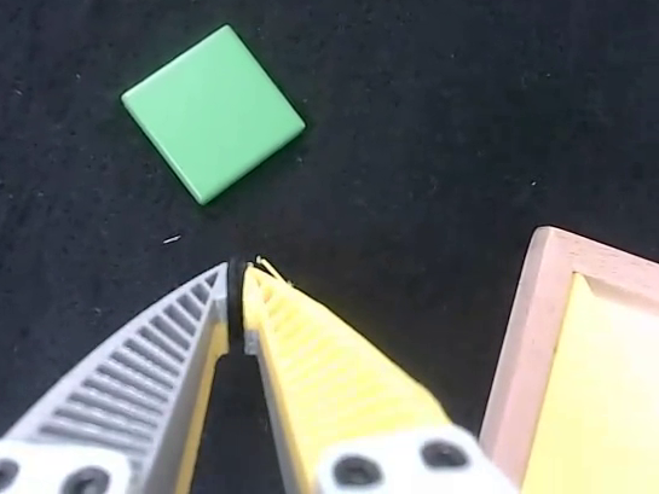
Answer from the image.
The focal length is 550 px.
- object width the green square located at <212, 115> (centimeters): 3.5
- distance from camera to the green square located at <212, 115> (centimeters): 14.4
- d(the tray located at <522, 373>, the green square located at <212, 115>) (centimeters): 10.8
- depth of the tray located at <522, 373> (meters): 0.148
